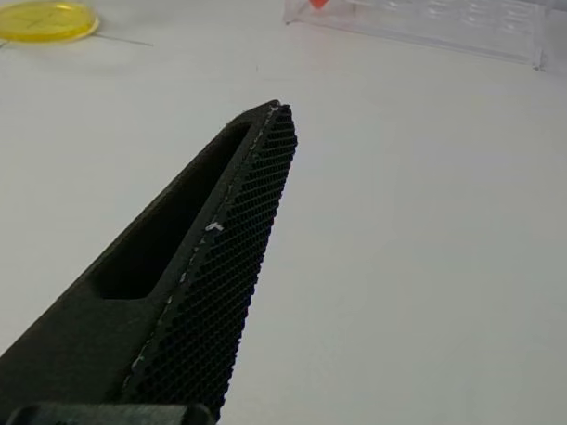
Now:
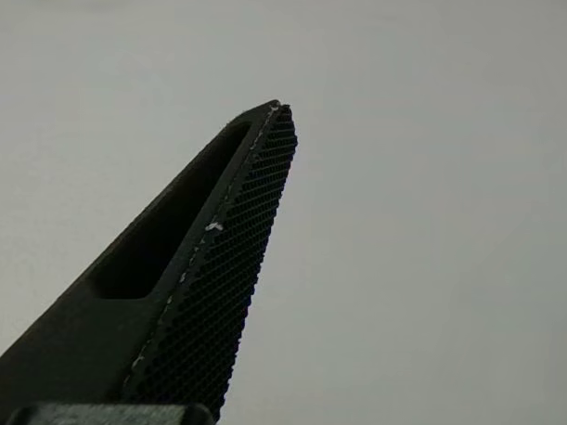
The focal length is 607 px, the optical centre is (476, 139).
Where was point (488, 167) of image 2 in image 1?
[469, 248]
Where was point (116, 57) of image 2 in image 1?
[115, 120]
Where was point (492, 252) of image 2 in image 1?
[469, 332]
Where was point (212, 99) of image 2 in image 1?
hidden
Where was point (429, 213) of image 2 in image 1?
[410, 290]
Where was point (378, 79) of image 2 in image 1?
[367, 156]
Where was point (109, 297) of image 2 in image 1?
on the gripper
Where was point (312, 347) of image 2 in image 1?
[288, 419]
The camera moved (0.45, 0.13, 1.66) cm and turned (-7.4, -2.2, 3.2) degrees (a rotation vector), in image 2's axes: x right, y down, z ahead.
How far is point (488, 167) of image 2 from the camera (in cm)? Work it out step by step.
Same point in image 1: (469, 248)
Lens distortion: small
Without the rotation = (469, 248) rotated by (7.4, 2.2, -3.2) degrees = (496, 168)
Shift in x = 496 - 488 = 8 px, too small to triangulate
Estimated depth ~ 32.2 cm
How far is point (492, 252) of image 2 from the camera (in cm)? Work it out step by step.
Same point in image 1: (469, 332)
Lens distortion: small
Without the rotation = (469, 332) rotated by (7.4, 2.2, -3.2) degrees = (500, 248)
Shift in x = 500 - 492 = 8 px, too small to triangulate
Estimated depth ~ 27.6 cm
